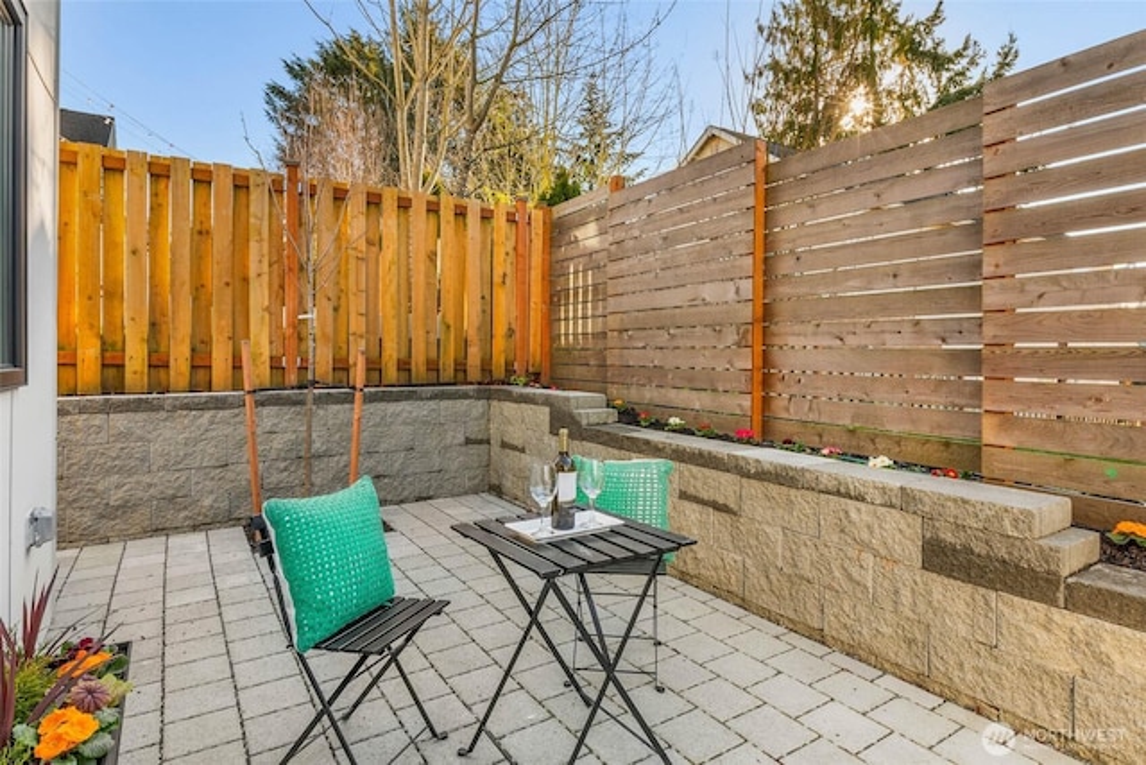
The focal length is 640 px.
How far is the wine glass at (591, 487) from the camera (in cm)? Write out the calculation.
Endpoints: (584, 457), (593, 511)
Real size ≈ 20.3 cm
Size in pixels = √((593 - 584)² + (511 - 457)²) = 55 px
Depth = focal length × real size / size in pixels = 640 × 20.3 / 55 = 236.2 cm
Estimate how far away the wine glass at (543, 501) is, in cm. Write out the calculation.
Endpoints: (544, 462), (540, 532)
Real size ≈ 24.7 cm
Size in pixels = √((544 - 540)² + (532 - 462)²) = 70 px
Depth = focal length × real size / size in pixels = 640 × 24.7 / 70 = 225.8 cm
